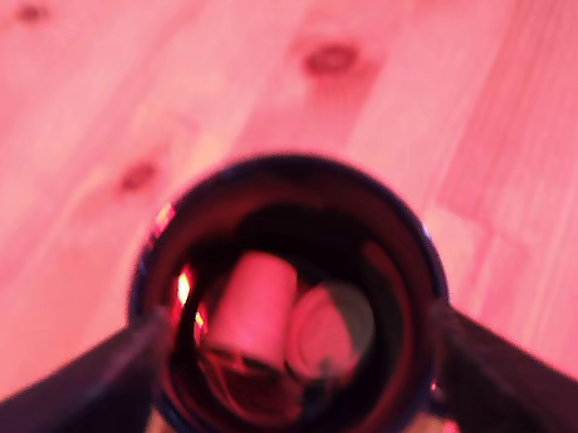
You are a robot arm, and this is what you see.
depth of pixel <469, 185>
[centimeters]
26.2 cm.
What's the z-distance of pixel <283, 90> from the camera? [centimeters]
26.9 cm.
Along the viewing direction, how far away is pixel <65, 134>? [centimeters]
25.3 cm.
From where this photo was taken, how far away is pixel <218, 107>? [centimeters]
26.3 cm.
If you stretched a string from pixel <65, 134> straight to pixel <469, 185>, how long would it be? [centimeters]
18.3 cm.
